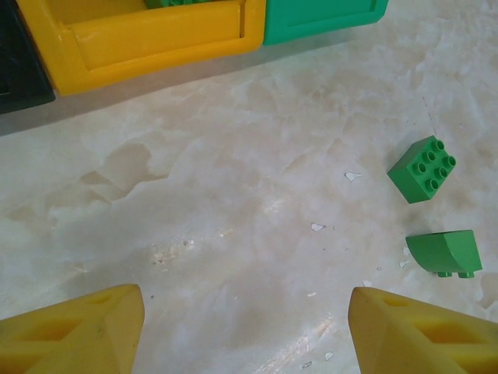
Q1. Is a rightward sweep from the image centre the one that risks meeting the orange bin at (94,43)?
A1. no

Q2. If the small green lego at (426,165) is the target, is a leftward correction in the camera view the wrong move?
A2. yes

